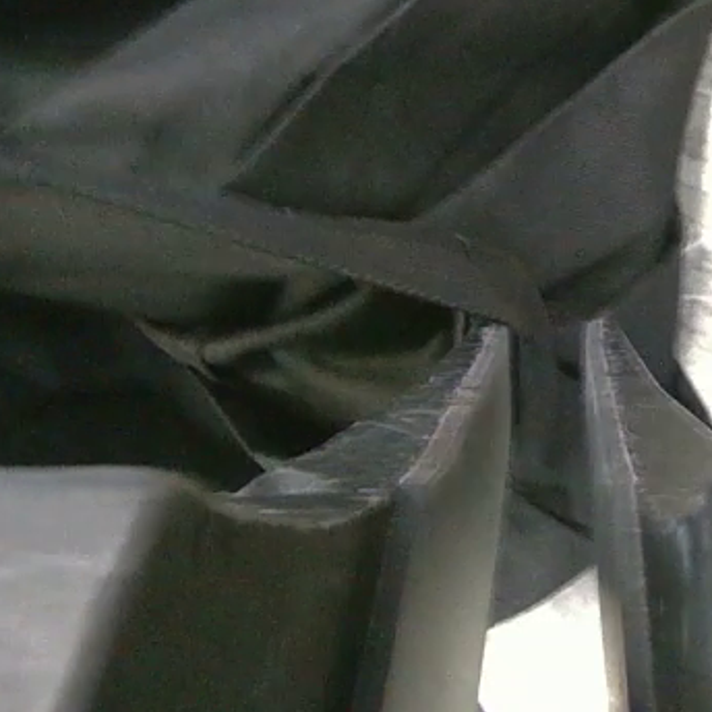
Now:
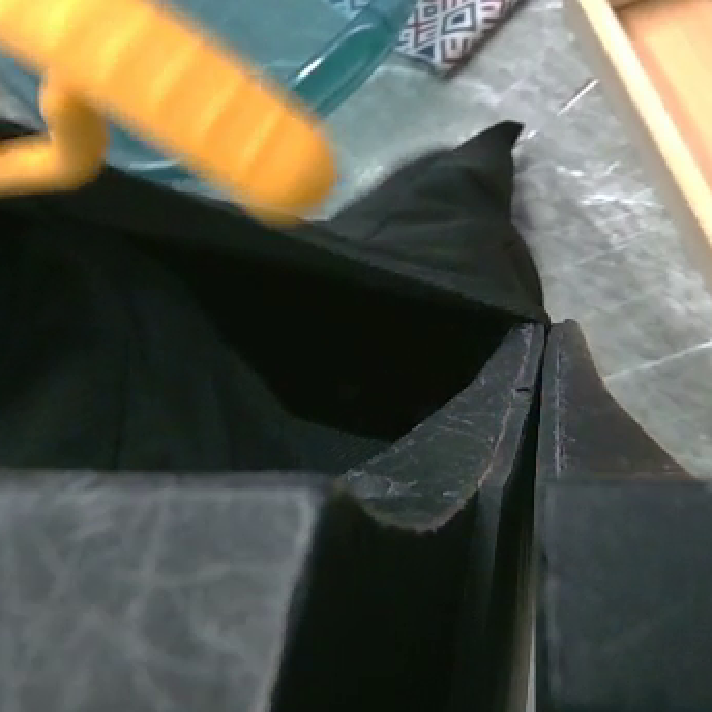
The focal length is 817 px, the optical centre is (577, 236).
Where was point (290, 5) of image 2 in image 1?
out of view
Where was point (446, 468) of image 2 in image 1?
on the gripper
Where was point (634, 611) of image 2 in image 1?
on the gripper
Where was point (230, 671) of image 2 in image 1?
on the gripper
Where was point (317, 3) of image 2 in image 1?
out of view
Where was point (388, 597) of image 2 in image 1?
on the gripper
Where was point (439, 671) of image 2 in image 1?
on the gripper
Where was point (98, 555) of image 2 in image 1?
on the gripper
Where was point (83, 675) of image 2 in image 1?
on the gripper
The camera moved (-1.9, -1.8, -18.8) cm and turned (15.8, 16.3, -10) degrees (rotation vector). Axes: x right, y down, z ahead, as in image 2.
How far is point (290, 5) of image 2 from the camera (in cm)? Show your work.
Match in image 1: out of view, so can't triangulate
Estimated depth ≈ 57.0 cm
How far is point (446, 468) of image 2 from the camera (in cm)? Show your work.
Match in image 1: it moves with the camera, so can't triangulate
Estimated depth ≈ 8.1 cm
